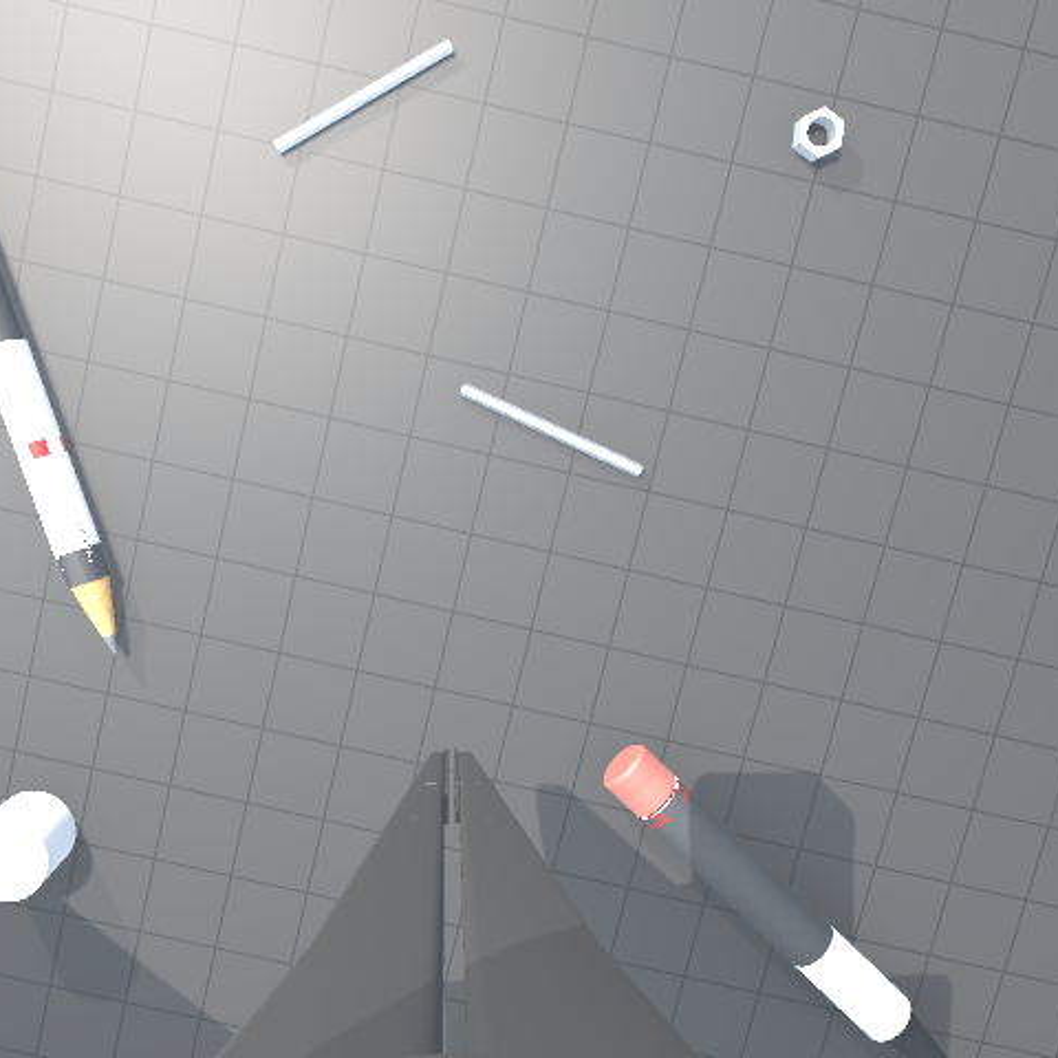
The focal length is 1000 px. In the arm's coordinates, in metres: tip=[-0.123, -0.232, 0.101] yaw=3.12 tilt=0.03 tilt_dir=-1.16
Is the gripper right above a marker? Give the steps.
Marker: at (768, 902)
Where the gripper would land: (453, 645)
Gap right in the image ≈ 0.073 m
Gap up in the image ≈ -0.060 m
Image right, in the arm's axes = (cos(yaw), sin(yaw)) = (cos(3.12), sin(3.12)) = (-1.000, 0.022)
Image up, in the arm's axes = (-sin(yaw), cos(yaw)) = (-0.022, -1.000)
Move = gap right × image right + gap up × image up = 0.073 × (-1.000, 0.022) + (-0.060) × (-0.022, -1.000) = (-0.072, 0.062) m
New position = tip + move = (-0.123, -0.232) + (-0.072, 0.062) = (-0.195, -0.170) m
Distance to move = √((-0.072)² + 0.062²) = 0.095 m
Lined up (within 0.02 m)? 0.095 ≥ 0.02, so no
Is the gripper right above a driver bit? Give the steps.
Driver bit: at (552, 430)
Where the gripper would land: (453, 645)
Gap right in the image ≈ 0.024 m
Gap up in the image ≈ 0.053 m
Image right, in the arm's axes = (cos(yaw), sin(yaw)) = (cos(3.12), sin(3.12)) = (-1.000, 0.022)
Image up, in the arm's axes = (-sin(yaw), cos(yaw)) = (-0.022, -1.000)
Move = gap right × image right + gap up × image up = 0.024 × (-1.000, 0.022) + 0.053 × (-0.022, -1.000) = (-0.025, -0.052) m
New position = tip + move = (-0.123, -0.232) + (-0.025, -0.052) = (-0.148, -0.284) m
Distance to move = √((-0.025)² + (-0.052)²) = 0.058 m
Lined up (within 0.02 m)? 0.058 ≥ 0.02, so no
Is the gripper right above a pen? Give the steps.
Pen: at (16, 382)
Where the gripper would land: (453, 645)
Gap right in the image ≈ -0.099 m
Gap up in the image ≈ 0.066 m
Image right, in the arm's axes = (cos(yaw), sin(yaw)) = (cos(3.12), sin(3.12)) = (-1.000, 0.022)
Image up, in the arm's axes = (-sin(yaw), cos(yaw)) = (-0.022, -1.000)
Move = gap right × image right + gap up × image up = -0.099 × (-1.000, 0.022) + 0.066 × (-0.022, -1.000) = (0.098, -0.068) m
New position = tip + move = (-0.123, -0.232) + (0.098, -0.068) = (-0.025, -0.300) m
Distance to move = √(0.098² + (-0.068)²) = 0.119 m
Lined up (within 0.02 m)? 0.119 ≥ 0.02, so no
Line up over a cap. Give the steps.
Cap: at (18, 847)
Where the gripper would land: (453, 645)
Gap right in the image ≈ -0.103 m
Gap up in the image ≈ -0.042 m
Image right, in the arm's axes = (cos(yaw), sin(yaw)) = (cos(3.12), sin(3.12)) = (-1.000, 0.022)
Image up, in the arm's axes = (-sin(yaw), cos(yaw)) = (-0.022, -1.000)
Move = gap right × image right + gap up × image up = -0.103 × (-1.000, 0.022) + (-0.042) × (-0.022, -1.000) = (0.104, 0.040) m
New position = tip + move = (-0.123, -0.232) + (0.104, 0.040) = (-0.019, -0.192) m
Distance to move = √(0.104² + 0.040²) = 0.111 m
Already lined up (within 0.02 m)? 0.111 ≥ 0.02, so no
